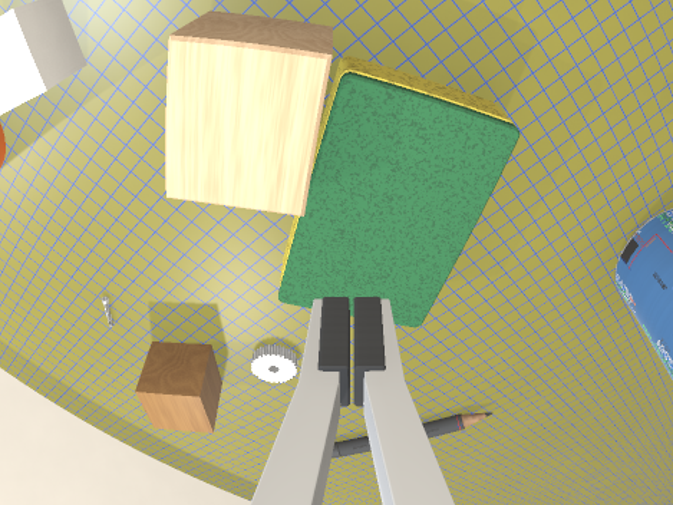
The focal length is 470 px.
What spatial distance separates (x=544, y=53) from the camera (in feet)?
0.58

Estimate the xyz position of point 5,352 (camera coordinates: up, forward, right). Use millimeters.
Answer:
(-82, 303, -264)

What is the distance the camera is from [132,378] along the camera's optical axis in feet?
1.02

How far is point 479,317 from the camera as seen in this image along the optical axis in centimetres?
27.5

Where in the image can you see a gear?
[274,363]

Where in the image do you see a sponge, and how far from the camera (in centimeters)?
[393, 190], 18.3 centimeters

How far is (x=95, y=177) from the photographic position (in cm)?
21.4

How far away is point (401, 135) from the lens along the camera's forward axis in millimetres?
169

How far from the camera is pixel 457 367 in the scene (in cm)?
30.4

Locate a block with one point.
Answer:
[244, 109]

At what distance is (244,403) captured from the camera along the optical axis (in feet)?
1.07

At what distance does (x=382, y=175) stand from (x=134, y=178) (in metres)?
0.12

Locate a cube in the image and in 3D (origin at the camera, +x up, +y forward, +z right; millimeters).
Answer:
[180, 386], at (-80, 259, -93)

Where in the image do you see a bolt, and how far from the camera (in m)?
(108, 312), 0.267 m

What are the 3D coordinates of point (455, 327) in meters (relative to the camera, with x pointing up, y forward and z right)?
(-0.047, 0.280, 0.073)

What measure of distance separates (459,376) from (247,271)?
0.17 meters

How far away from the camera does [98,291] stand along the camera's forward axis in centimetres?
26.1
